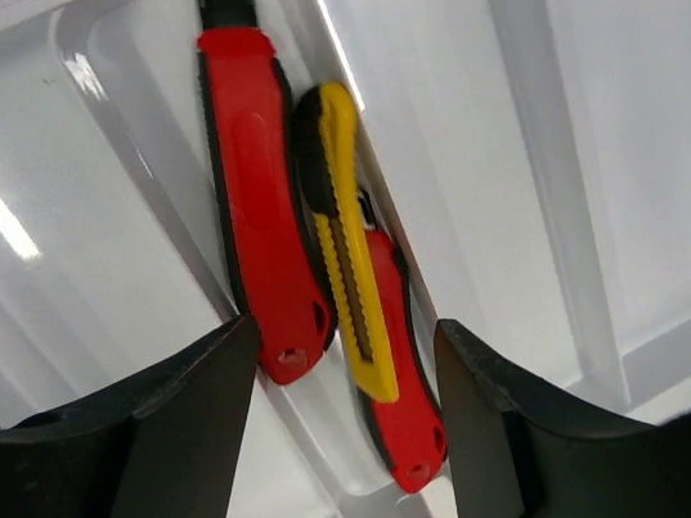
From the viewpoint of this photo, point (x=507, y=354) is 267 millimeters away.
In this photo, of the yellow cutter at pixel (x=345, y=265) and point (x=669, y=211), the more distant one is point (x=669, y=211).
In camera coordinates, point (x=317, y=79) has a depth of 196 millimeters.
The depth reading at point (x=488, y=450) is 88 millimeters.
